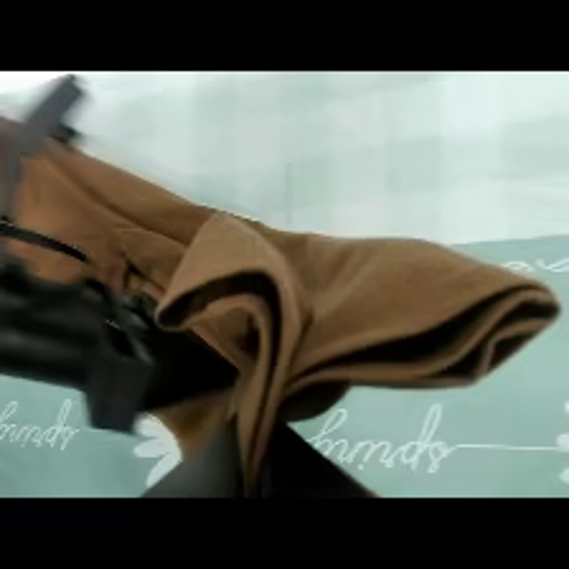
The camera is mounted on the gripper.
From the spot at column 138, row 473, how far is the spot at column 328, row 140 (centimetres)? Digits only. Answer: 30.6
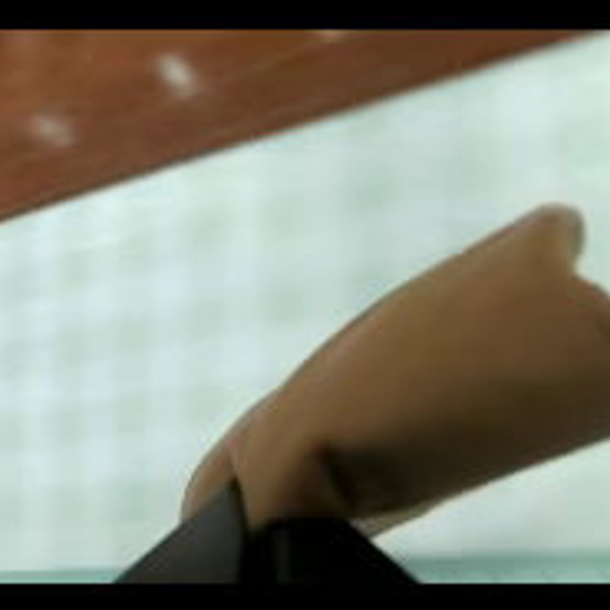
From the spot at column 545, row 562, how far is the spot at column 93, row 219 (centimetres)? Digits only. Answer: 52.4
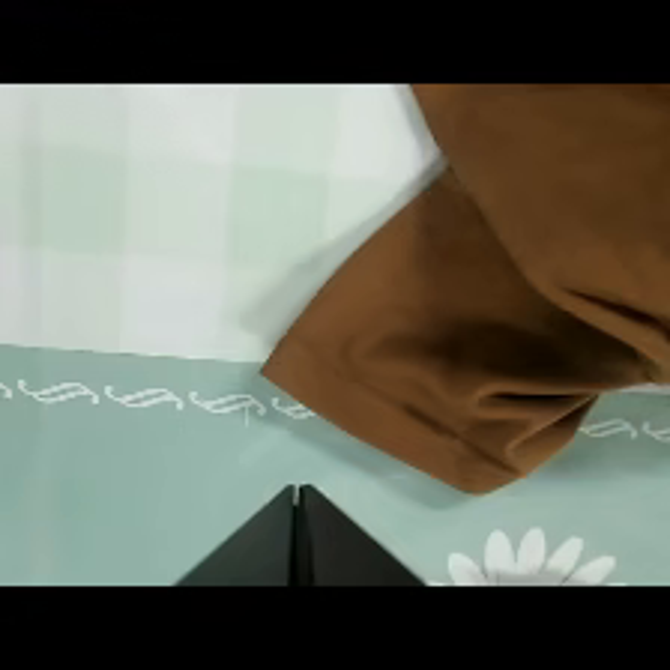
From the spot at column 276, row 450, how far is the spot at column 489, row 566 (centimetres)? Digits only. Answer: 12.9
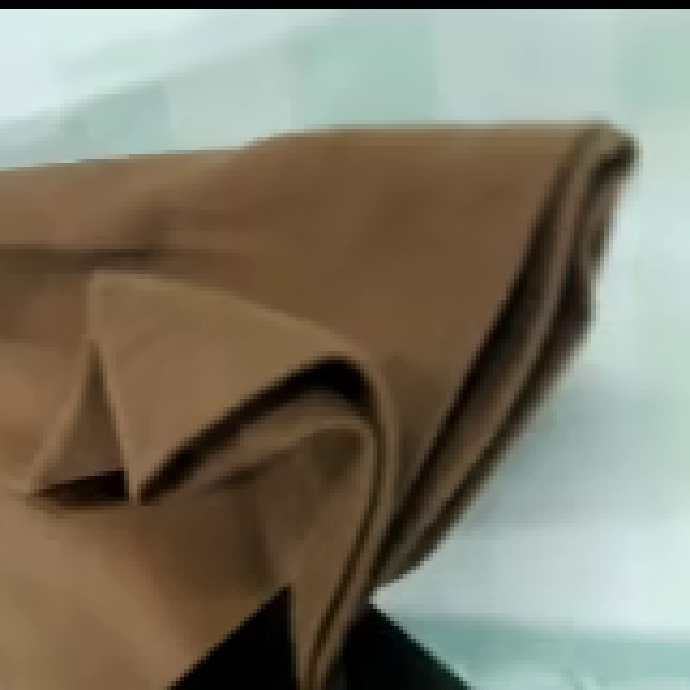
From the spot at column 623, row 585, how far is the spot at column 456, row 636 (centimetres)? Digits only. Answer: 5.2
